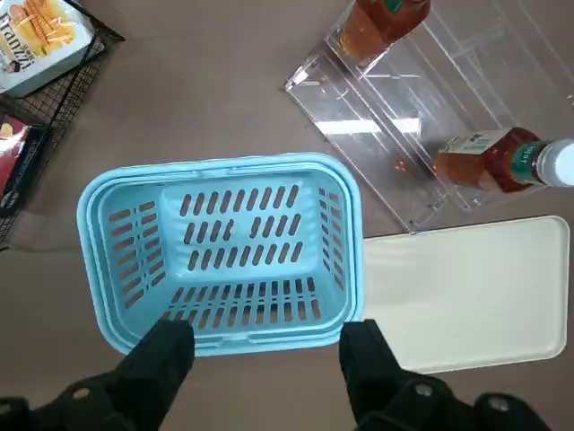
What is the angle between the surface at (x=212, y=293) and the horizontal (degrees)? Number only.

87

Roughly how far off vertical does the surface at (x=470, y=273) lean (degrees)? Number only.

90

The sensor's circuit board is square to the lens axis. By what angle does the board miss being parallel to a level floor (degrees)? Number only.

10

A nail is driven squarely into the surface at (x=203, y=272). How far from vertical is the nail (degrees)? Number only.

7

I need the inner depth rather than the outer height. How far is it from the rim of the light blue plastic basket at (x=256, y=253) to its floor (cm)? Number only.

18

